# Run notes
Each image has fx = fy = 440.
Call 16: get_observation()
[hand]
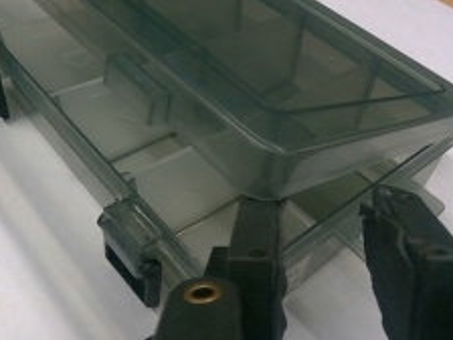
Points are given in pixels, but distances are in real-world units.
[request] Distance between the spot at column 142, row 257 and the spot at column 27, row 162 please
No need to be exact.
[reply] About 91 mm
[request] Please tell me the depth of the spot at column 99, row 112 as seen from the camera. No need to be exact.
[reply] About 179 mm
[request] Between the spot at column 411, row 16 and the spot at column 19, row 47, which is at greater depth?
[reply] The spot at column 411, row 16
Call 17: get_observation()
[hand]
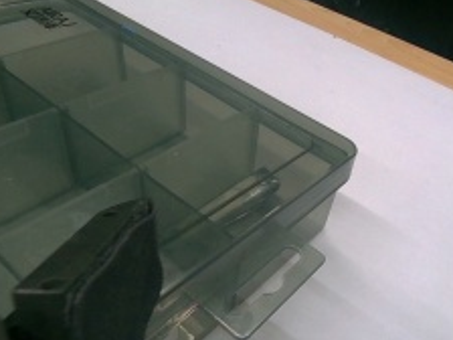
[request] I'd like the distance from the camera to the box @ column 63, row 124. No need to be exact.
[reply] About 186 mm
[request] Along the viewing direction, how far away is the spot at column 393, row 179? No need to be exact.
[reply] About 229 mm
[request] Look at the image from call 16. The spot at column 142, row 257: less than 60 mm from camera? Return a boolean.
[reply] False
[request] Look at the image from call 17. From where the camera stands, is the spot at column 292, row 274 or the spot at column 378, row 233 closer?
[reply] The spot at column 292, row 274
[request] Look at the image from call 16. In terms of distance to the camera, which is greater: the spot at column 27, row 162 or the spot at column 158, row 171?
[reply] The spot at column 27, row 162
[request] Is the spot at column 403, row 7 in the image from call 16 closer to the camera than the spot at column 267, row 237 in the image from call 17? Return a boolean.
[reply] False
